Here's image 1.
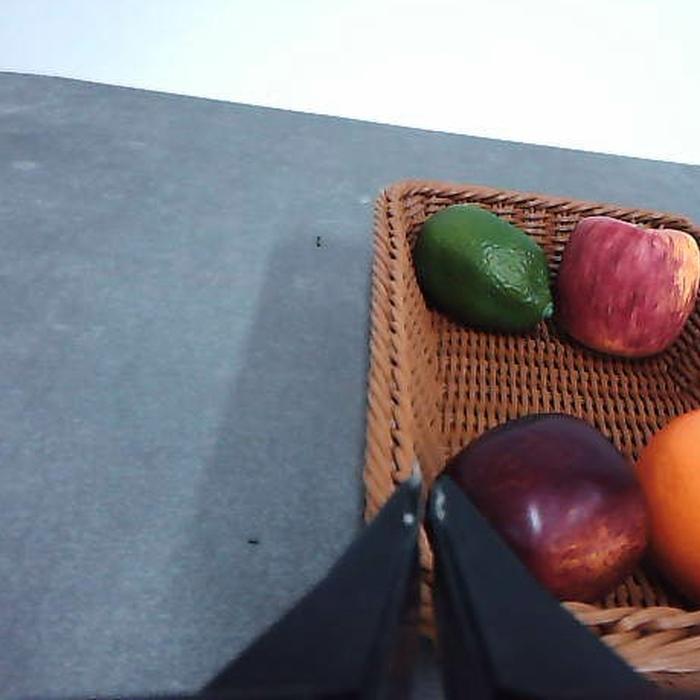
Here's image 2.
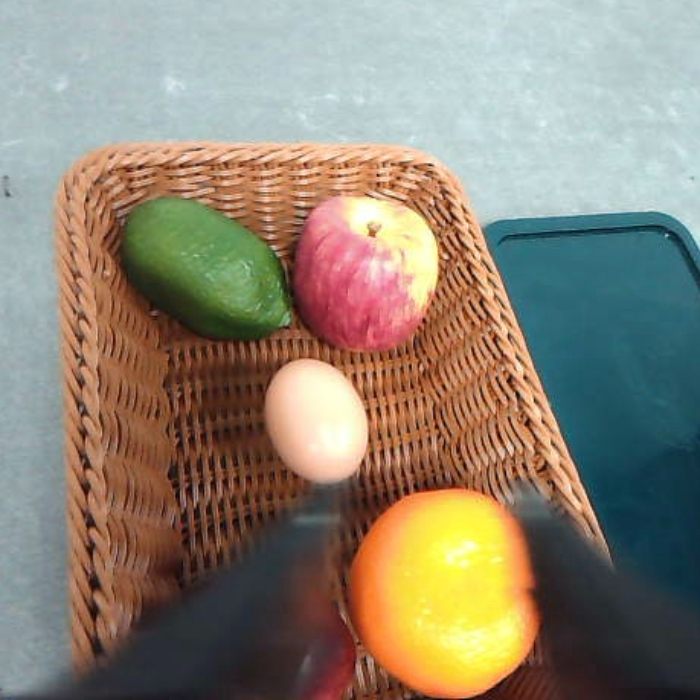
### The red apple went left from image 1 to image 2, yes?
Yes

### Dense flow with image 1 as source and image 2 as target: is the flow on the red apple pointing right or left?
Left

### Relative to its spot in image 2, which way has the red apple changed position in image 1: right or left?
Right

